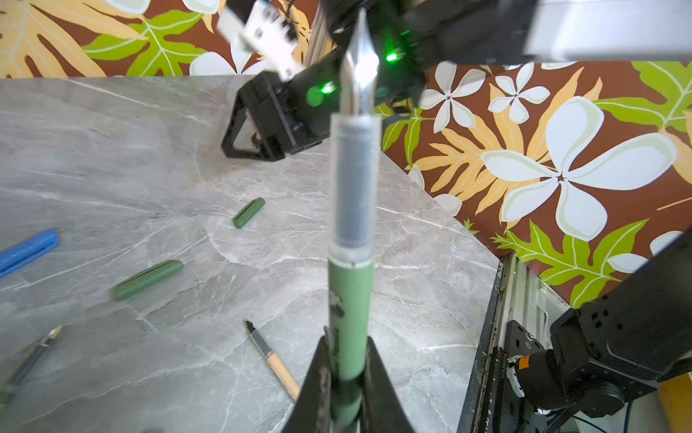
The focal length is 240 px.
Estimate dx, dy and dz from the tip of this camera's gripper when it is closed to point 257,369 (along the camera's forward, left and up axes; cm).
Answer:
(15.3, 9.0, -9.9)

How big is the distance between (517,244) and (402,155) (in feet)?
1.14

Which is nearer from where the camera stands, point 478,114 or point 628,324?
point 628,324

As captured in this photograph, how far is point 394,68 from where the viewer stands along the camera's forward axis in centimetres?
18.7

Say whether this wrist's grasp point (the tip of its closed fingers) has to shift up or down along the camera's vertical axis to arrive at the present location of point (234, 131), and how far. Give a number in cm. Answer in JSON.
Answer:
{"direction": "up", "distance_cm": 12.9}

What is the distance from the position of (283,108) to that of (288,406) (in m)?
0.27

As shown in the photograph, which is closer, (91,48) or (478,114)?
(91,48)

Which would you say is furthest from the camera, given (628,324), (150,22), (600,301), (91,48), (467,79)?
(467,79)

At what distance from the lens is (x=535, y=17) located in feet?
0.45

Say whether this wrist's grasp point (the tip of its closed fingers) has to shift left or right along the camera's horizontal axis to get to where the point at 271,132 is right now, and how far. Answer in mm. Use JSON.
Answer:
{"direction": "left", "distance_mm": 66}

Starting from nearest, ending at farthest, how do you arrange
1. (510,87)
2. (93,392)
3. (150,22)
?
(93,392) < (150,22) < (510,87)

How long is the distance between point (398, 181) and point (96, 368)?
0.55 metres

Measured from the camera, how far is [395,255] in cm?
43.0

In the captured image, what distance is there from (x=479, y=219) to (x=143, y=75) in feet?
2.51

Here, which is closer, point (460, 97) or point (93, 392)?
point (93, 392)

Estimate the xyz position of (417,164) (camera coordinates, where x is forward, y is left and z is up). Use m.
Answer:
(0.653, -0.197, 0.124)

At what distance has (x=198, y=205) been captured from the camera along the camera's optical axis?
0.33 metres

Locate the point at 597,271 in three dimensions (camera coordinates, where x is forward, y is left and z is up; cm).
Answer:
(50.5, -52.7, -11.2)

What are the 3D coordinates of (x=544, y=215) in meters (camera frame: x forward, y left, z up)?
(0.525, -0.434, -0.004)

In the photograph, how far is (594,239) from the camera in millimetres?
490

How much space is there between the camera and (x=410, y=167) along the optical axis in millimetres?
669

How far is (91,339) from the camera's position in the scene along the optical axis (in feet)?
0.69

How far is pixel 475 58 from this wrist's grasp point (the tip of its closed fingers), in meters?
0.17

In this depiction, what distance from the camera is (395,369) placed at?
0.31 meters

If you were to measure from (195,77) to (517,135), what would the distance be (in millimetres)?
670

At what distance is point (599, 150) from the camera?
439 mm

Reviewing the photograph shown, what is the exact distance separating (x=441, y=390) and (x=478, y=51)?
1.168 ft
